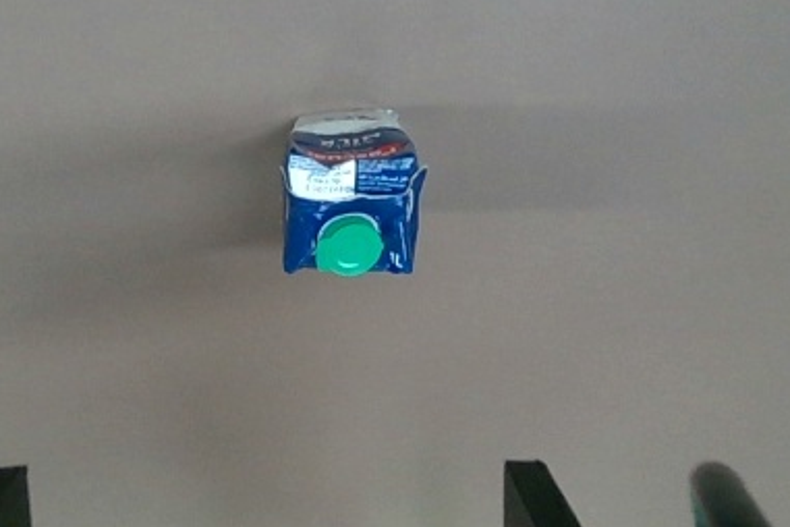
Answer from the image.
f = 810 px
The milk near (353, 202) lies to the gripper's right.
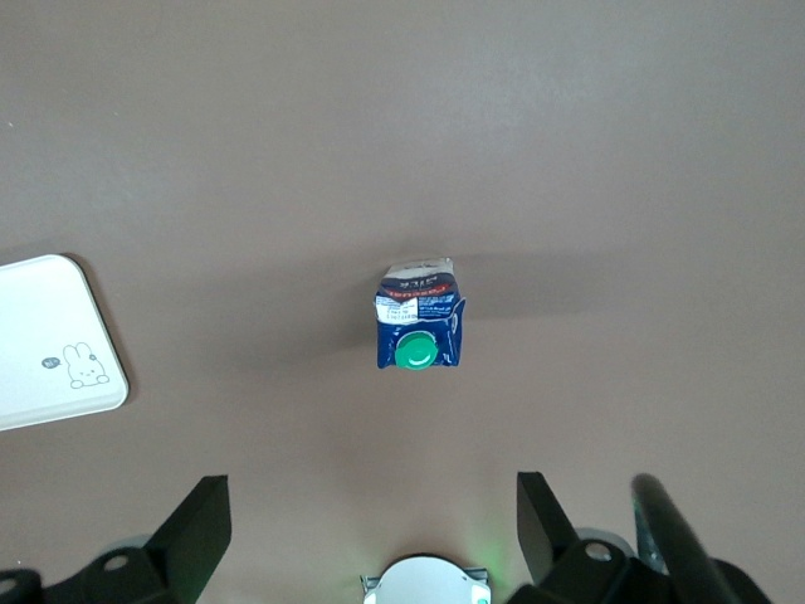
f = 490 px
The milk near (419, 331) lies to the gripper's right.
